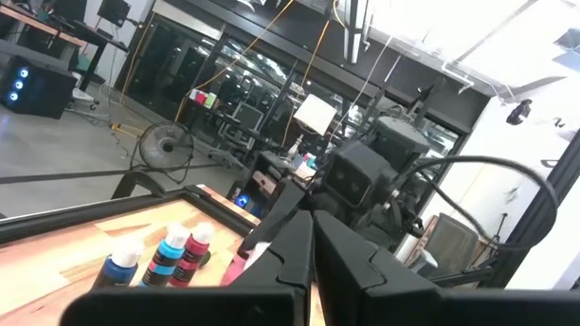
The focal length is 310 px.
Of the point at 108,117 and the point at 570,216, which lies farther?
the point at 108,117

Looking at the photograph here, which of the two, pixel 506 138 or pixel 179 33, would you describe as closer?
pixel 506 138

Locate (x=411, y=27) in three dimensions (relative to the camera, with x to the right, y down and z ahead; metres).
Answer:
(1.360, -1.509, 3.429)

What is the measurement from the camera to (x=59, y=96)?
10.101ft

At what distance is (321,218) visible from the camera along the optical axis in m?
0.097

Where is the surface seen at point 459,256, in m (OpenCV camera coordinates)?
(1.528, 0.843, 2.748)

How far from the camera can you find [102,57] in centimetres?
384.5

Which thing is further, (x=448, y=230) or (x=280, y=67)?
(x=280, y=67)

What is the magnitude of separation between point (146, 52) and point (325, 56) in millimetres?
2472

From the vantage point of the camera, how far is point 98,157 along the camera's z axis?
282.7cm

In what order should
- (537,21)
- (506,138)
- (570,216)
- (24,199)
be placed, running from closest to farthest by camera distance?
(24,199), (537,21), (570,216), (506,138)

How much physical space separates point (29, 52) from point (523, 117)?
509.7cm

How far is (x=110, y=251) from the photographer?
1.479ft

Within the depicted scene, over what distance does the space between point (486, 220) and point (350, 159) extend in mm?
3821

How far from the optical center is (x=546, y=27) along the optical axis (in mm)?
2434

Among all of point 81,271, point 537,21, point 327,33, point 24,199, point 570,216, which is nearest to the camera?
point 81,271

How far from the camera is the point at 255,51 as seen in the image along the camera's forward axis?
4016mm

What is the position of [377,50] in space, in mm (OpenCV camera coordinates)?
(1078, -1382, 3785)

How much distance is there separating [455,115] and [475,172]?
0.713 metres

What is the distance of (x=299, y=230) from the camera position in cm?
8.6

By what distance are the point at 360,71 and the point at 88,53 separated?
3289 mm

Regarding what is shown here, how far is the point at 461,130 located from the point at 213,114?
298.1 cm

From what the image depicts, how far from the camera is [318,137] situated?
219.0 cm
